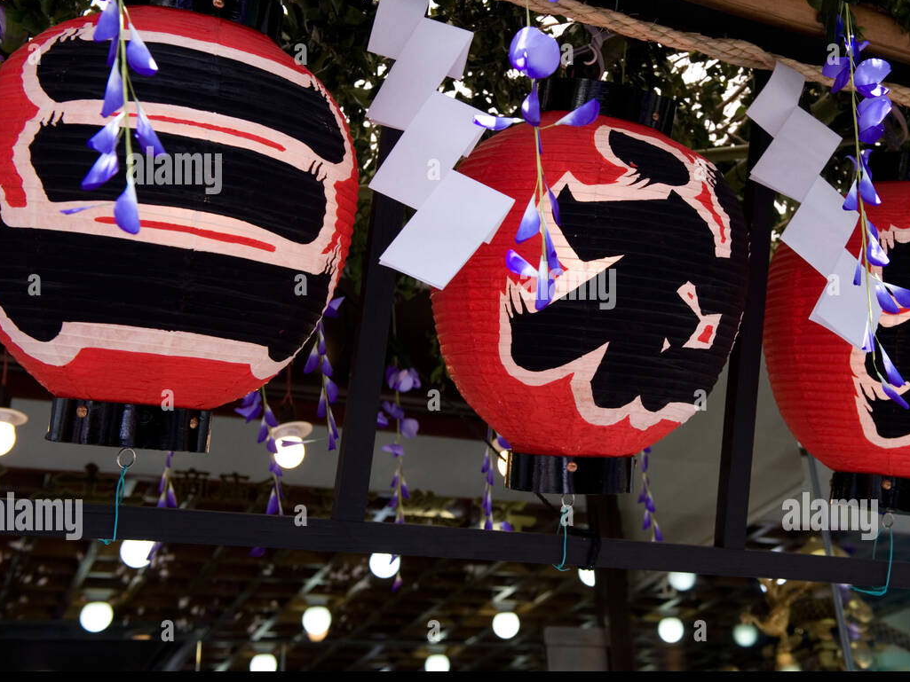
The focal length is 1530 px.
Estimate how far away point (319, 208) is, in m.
1.704
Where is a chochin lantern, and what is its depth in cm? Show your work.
Pixel: (602, 299)
Opposite edges: (553, 489), (640, 95)
Size in pixels = sqrt((640 - 553)**2 + (489 - 95)**2) = 403 px
Real size ~ 48.8 cm
Depth = focal length * real size / size in pixels = 1530 * 48.8 / 403 = 185.3 cm
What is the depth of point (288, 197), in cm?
166.7
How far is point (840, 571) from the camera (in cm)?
222.8
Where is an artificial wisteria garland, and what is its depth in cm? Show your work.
Pixel: (867, 192)
Opposite edges: (846, 4), (902, 405)
Size in pixels = sqrt((902 - 846)**2 + (405 - 4)**2) = 405 px
Real size ~ 50.9 cm
Depth = focal length * real size / size in pixels = 1530 * 50.9 / 405 = 192.3 cm
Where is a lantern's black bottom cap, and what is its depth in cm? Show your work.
Pixel: (129, 425)
Opposite edges: (51, 419), (210, 432)
Size in pixels = sqrt((210 - 51)**2 + (432 - 419)**2) = 160 px
Real size ~ 17.7 cm
Depth = focal length * real size / size in pixels = 1530 * 17.7 / 160 = 169.3 cm
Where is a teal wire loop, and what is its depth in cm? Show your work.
Pixel: (119, 491)
Opposite edges: (110, 544), (128, 448)
Size in pixels = sqrt((128 - 110)**2 + (544 - 448)**2) = 98 px
Real size ~ 10.8 cm
Depth = focal length * real size / size in pixels = 1530 * 10.8 / 98 = 168.6 cm
